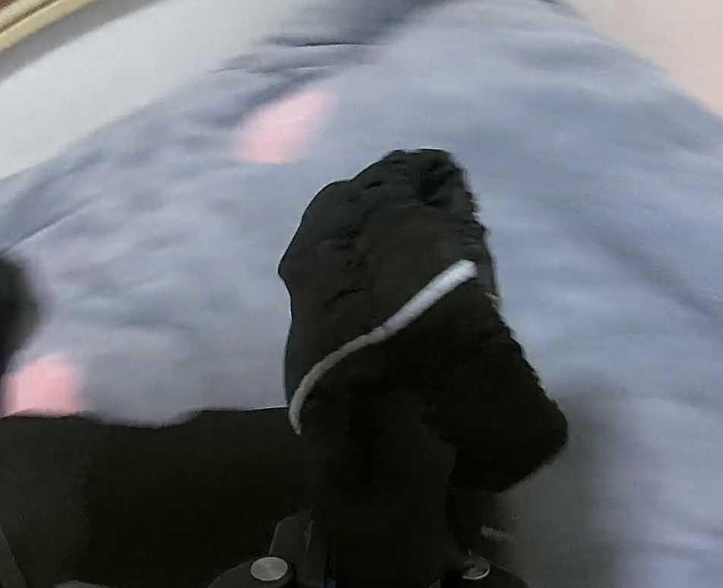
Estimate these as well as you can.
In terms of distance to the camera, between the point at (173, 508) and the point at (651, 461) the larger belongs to the point at (173, 508).
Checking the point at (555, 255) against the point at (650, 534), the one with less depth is the point at (650, 534).
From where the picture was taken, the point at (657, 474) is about 177 millimetres away.
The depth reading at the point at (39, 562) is 238 millimetres.
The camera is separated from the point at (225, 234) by 420 millimetres.
